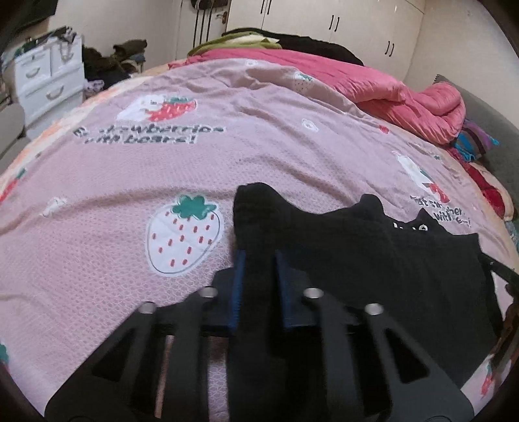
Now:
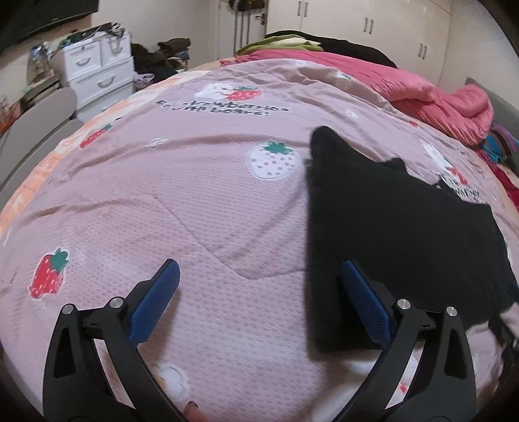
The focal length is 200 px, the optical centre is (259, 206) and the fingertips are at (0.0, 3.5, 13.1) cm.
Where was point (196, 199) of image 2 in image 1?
[84, 311]
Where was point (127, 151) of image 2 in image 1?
[28, 217]
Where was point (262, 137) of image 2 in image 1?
[172, 190]
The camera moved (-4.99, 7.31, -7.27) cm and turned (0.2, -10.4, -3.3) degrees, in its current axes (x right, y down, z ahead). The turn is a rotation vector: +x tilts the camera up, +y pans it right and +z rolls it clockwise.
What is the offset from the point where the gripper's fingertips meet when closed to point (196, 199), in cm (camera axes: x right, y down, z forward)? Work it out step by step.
In image 1: (84, 311)
Lens distortion: too large to triangulate
Depth: about 17.9 cm
Right of the camera: about -5.9 cm
Down from the camera: about -0.7 cm
From the fingertips = (right, down, depth) - fingertips = (-5.9, -0.7, 17.9) - (0.0, 3.5, 13.1) = (-5.9, -4.2, 4.8) cm
If I closed now, would that point be between the fingertips? no
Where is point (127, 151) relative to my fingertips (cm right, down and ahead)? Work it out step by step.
In image 1: (28, 217)
Lens distortion: too large to triangulate
Depth: about 21.9 cm
Right of the camera: about -17.8 cm
Down from the camera: about -7.5 cm
From the fingertips = (right, down, depth) - fingertips = (-17.8, -7.5, 21.9) - (0.0, 3.5, 13.1) = (-17.8, -11.0, 8.8) cm
If I closed now, would that point be between the fingertips? no
